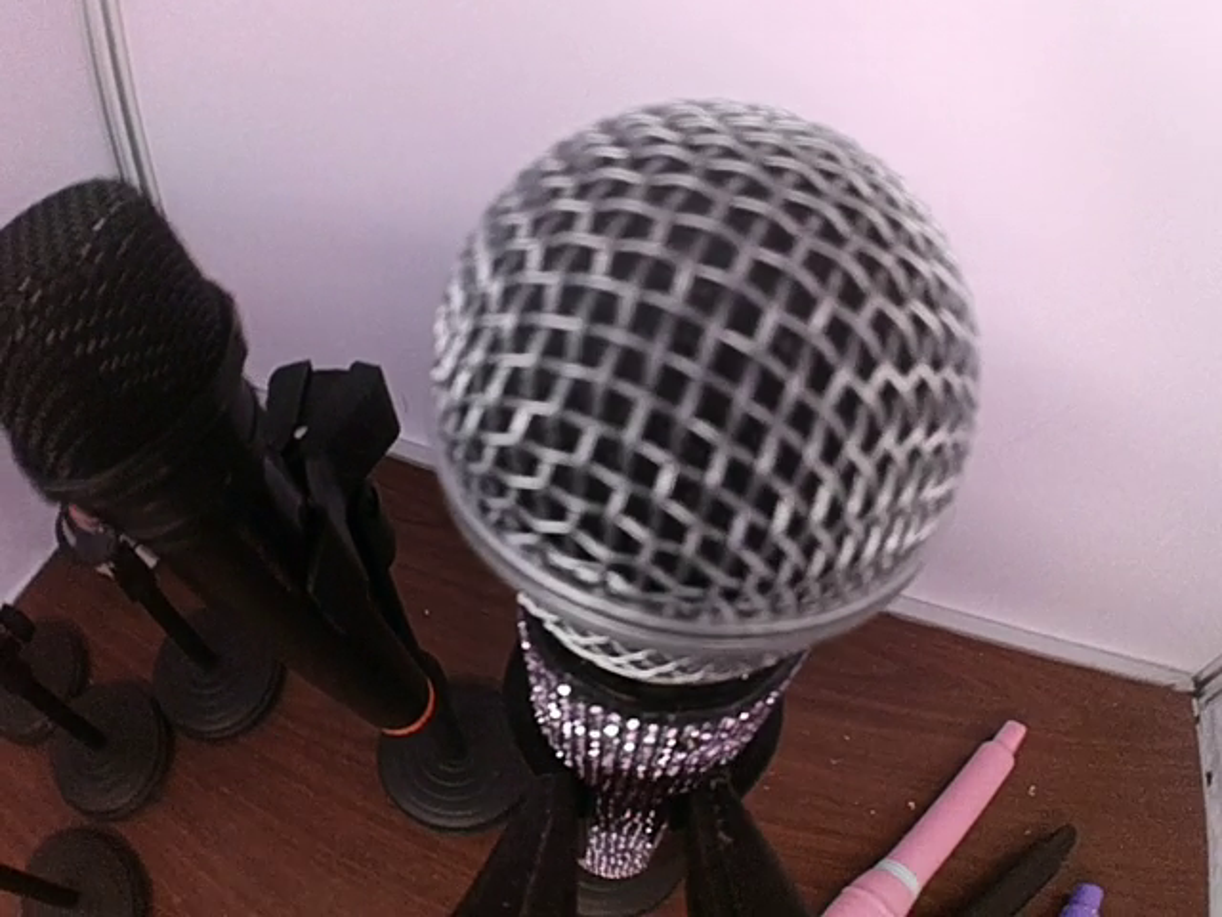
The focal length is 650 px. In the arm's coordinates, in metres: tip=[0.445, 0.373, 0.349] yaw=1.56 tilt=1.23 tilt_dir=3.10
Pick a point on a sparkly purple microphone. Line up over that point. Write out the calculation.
Sparkly purple microphone: at (707, 371)
Spot straight below the gripper: (630, 801)
Offset right in the image ≈ -0.001 m
Offset up in the image ≈ 0.004 m
Image right, in the arm's axes = (cos(yaw), sin(yaw)) = (cos(1.56), sin(1.56)) = (0.011, 1.000)
Image up, in the arm's axes = (-sin(yaw), cos(yaw)) = (-1.000, 0.011)
Move = offset right · image right + offset up · image up = -0.001 · (0.011, 1.000) + 0.004 · (-1.000, 0.011) = (-0.004, -0.001) m
Target = tip + move = (0.445, 0.373) + (-0.004, -0.001) = (0.441, 0.372) m
Length of the move = √((-0.004)² + (-0.001)²) = 0.004 m
Lined up to begin with (within 0.02 m)? 0.004 < 0.02, so yes
